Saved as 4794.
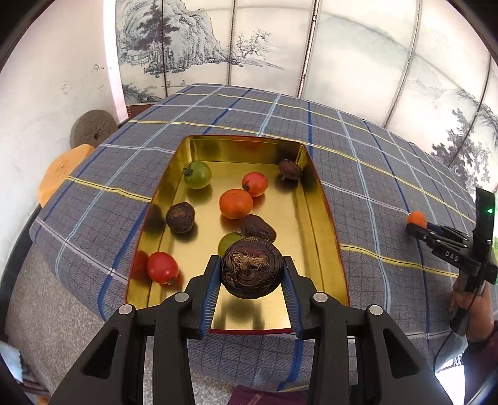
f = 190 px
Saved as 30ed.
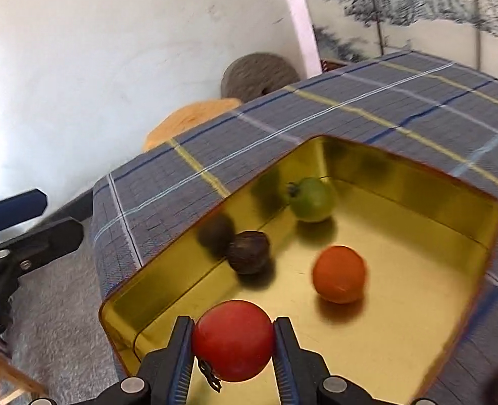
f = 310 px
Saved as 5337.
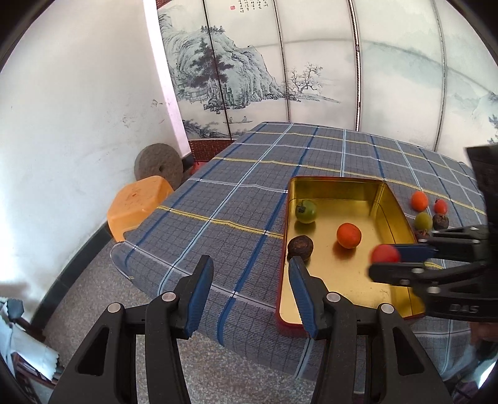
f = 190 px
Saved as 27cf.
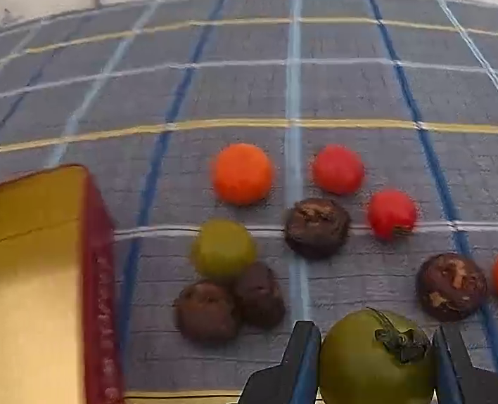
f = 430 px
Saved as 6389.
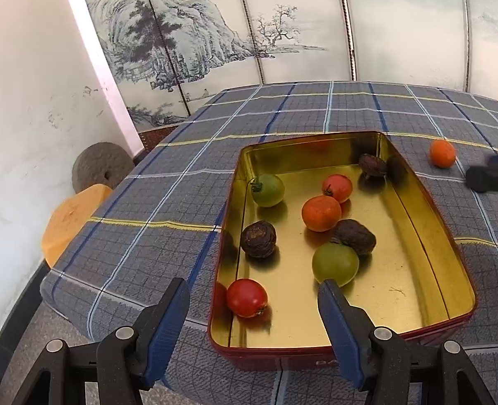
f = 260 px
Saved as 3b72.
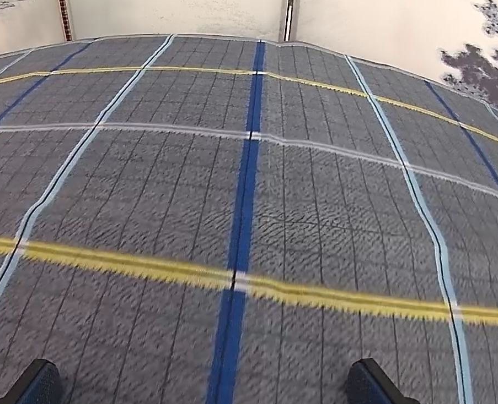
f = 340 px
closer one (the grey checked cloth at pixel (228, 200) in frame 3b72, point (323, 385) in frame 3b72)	point (323, 385) in frame 3b72
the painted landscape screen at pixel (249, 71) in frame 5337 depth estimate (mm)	1042
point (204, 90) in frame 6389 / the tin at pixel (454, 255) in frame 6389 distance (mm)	1418
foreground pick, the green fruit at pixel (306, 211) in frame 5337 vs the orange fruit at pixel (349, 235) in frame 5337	orange fruit
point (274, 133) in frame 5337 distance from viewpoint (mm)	623
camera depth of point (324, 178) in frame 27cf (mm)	275
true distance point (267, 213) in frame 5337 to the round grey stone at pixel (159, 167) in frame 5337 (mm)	1440
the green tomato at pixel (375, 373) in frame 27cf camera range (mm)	97
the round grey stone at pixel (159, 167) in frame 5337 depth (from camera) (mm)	1463
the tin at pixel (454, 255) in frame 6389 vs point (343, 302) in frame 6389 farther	tin at pixel (454, 255) in frame 6389
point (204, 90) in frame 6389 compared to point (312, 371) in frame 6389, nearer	point (312, 371) in frame 6389
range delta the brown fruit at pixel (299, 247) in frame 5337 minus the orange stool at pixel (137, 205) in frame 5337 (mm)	-466
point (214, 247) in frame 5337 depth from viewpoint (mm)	282
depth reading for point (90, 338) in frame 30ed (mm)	1008
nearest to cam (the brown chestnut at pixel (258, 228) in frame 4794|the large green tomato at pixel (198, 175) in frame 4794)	brown chestnut
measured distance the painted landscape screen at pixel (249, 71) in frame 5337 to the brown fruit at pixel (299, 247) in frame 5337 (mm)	1271
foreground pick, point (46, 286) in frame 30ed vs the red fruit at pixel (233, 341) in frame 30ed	red fruit at pixel (233, 341) in frame 30ed
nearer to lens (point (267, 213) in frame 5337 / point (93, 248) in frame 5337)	point (267, 213) in frame 5337
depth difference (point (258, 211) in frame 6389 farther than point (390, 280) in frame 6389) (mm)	102
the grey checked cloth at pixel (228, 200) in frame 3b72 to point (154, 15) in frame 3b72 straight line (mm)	645
